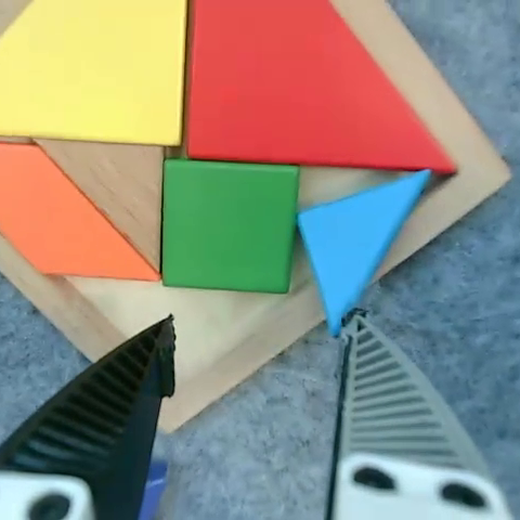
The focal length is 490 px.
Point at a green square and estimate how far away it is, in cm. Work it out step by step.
Position in the image: (230, 222)
Edges: (162, 221), (295, 230)
Span in pixels = sqrt((295 - 162)^2 + (230 - 221)^2) = 133 px
True span: about 3.6 cm
Depth = focal length * true span / span in pixels = 490 * 3.6 / 133 = 13.3 cm
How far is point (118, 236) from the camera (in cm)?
13.4
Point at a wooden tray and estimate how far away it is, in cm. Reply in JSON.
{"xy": [223, 363], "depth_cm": 14.5}
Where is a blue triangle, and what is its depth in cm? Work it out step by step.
Position in the image: (353, 244)
Edges: (305, 209), (385, 255)
Span in pixels = sqrt((385 - 305)^2 + (255 - 209)^2) = 92 px
True span: about 2.3 cm
Depth = focal length * true span / span in pixels = 490 * 2.3 / 92 = 12.2 cm
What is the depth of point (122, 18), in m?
0.119
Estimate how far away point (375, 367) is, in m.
0.101
